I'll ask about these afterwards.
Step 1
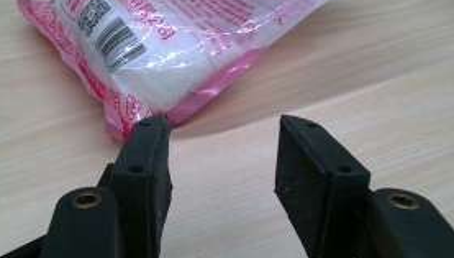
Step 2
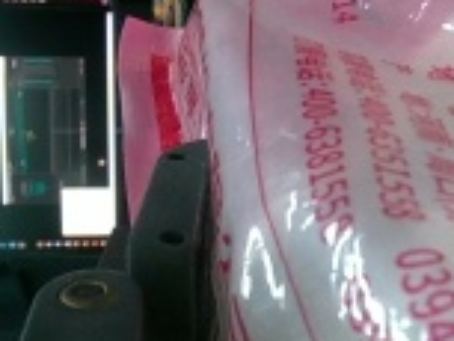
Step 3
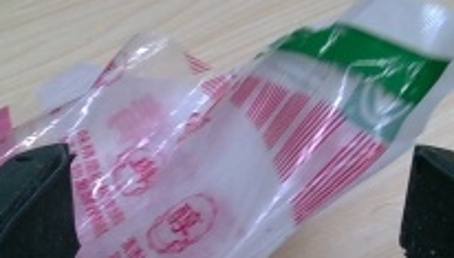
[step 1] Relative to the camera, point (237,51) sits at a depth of 19 centimeters.
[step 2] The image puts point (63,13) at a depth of 166 centimeters.
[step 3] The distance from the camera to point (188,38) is 28 centimeters.
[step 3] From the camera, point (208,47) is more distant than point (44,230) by 19 centimeters.
